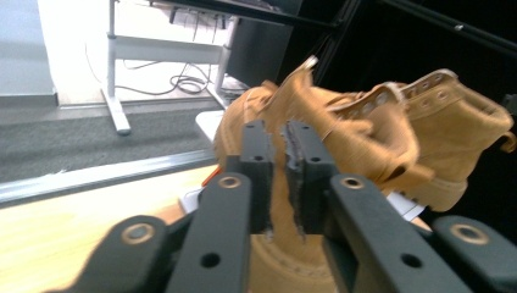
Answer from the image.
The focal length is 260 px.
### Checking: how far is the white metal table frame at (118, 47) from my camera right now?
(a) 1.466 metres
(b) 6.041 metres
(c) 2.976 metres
(a)

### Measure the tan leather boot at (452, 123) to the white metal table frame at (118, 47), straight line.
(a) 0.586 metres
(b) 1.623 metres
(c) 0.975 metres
(b)

